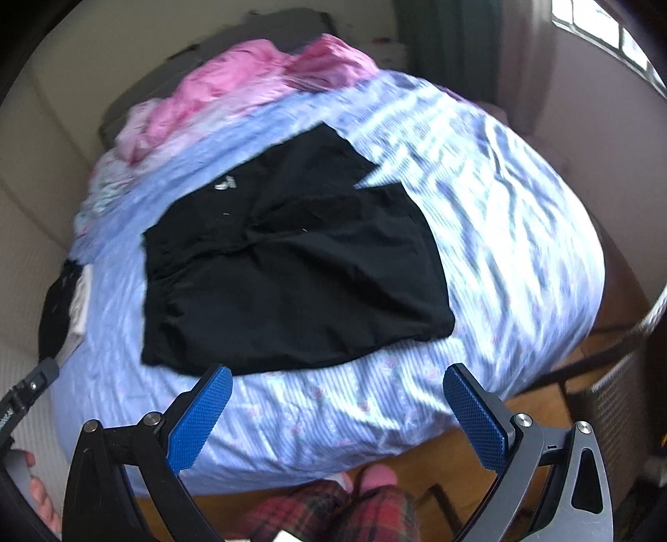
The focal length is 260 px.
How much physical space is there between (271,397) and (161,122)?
0.945 meters

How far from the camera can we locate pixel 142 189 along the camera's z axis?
56.8cm

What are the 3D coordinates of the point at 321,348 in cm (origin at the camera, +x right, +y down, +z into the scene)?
(-2.0, 8.0, 32.0)

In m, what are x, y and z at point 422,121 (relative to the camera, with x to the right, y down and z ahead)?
(0.203, -0.389, 0.491)

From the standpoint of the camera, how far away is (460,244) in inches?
13.80

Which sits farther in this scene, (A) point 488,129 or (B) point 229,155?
(B) point 229,155

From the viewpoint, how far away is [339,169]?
45.3 cm

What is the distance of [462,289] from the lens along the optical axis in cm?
32.6

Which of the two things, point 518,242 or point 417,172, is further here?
point 417,172

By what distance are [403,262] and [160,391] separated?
44.3cm

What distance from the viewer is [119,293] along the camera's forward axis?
44.1 centimetres

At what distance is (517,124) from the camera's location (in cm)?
95.8

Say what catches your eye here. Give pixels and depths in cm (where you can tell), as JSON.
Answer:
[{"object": "wicker basket", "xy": [617, 400]}, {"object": "blue striped bed sheet", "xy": [500, 217], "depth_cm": 35.7}]

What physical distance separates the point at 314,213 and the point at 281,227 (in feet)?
0.189

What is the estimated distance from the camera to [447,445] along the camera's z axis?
632 millimetres

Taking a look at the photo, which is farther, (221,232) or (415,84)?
(415,84)

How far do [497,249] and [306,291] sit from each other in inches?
11.72

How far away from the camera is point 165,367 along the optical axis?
13.61 inches
